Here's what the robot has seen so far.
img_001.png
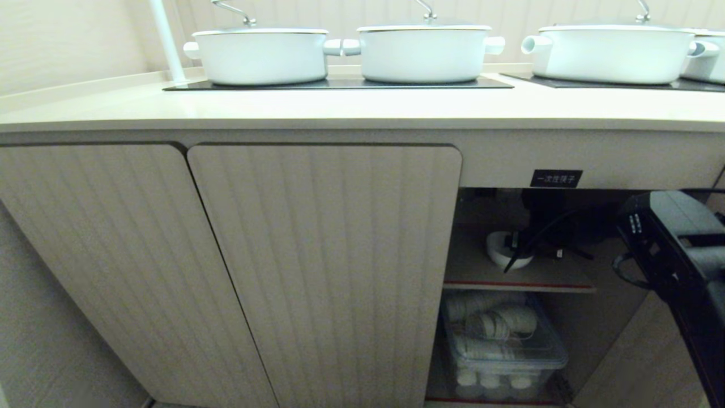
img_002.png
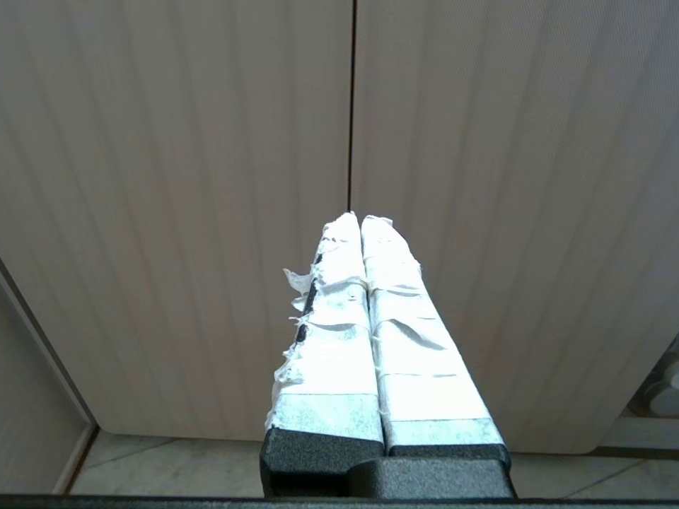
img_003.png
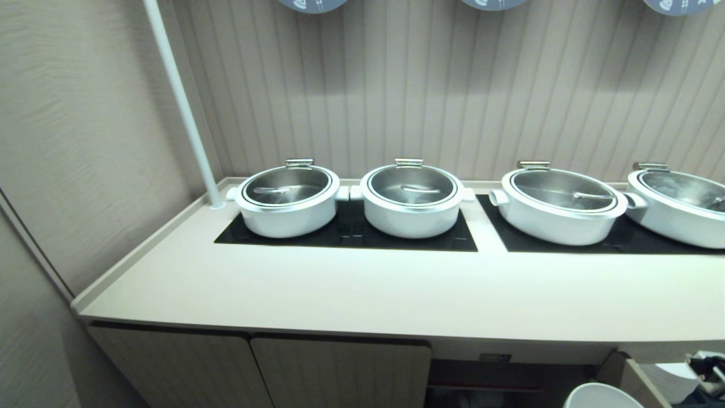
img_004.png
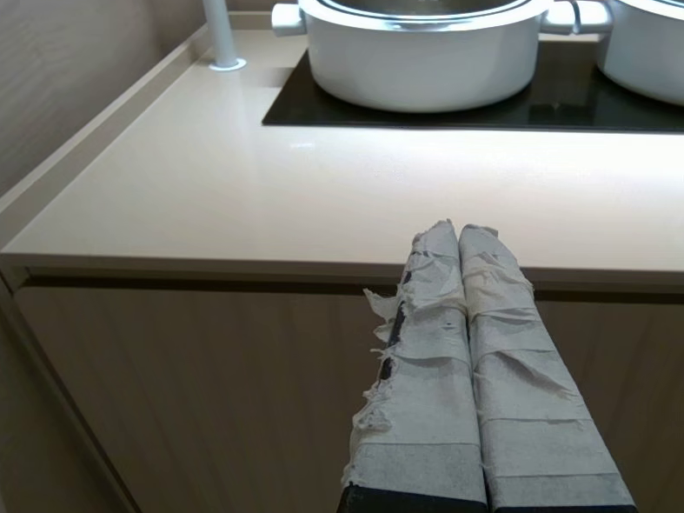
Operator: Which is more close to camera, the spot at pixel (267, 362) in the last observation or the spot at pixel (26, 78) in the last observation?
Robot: The spot at pixel (267, 362) in the last observation
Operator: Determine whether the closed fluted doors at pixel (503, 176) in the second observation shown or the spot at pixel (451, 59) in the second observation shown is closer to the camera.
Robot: The spot at pixel (451, 59) in the second observation shown
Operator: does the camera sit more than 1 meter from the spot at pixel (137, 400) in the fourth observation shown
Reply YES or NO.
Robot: NO
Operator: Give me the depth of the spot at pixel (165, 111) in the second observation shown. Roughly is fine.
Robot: Approximately 0.41 meters
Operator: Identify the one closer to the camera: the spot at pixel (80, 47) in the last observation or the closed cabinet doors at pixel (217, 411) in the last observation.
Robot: The closed cabinet doors at pixel (217, 411) in the last observation
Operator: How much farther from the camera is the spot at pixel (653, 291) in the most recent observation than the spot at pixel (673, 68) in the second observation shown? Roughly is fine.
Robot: 0.10 meters
